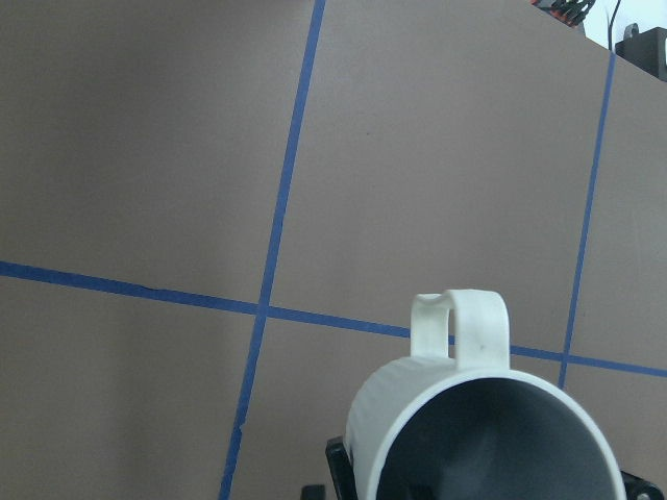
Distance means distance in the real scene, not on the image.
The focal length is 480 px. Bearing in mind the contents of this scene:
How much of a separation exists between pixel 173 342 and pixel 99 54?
234mm

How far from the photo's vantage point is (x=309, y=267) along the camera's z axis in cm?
45.0

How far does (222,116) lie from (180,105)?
1.36 inches

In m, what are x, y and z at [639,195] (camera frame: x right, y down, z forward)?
(0.413, -0.078, 0.654)

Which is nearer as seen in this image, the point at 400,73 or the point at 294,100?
the point at 294,100

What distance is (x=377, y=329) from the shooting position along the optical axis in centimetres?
48.2

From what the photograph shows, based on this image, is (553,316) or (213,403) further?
(553,316)

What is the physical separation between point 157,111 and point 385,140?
0.214 meters

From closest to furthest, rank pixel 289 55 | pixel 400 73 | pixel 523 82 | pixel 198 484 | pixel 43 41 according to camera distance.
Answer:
pixel 43 41, pixel 198 484, pixel 289 55, pixel 400 73, pixel 523 82

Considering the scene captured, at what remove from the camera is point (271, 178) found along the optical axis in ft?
1.422

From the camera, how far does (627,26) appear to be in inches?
31.07

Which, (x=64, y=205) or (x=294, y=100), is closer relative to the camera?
(x=64, y=205)

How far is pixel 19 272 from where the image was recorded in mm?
353

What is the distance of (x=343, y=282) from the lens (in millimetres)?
465

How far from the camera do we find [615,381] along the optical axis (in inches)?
25.06

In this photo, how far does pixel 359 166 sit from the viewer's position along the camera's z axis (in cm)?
47.1

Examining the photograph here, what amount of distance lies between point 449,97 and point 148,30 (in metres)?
0.301

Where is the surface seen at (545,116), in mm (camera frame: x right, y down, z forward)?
(252, -163, 577)

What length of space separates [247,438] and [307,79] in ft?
1.076

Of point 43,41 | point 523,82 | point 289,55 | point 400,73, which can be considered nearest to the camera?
point 43,41

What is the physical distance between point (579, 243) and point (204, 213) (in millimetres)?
460

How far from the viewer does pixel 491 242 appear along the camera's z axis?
544mm

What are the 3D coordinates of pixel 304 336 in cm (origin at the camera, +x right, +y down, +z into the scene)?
(-2.7, 7.8, 44.9)
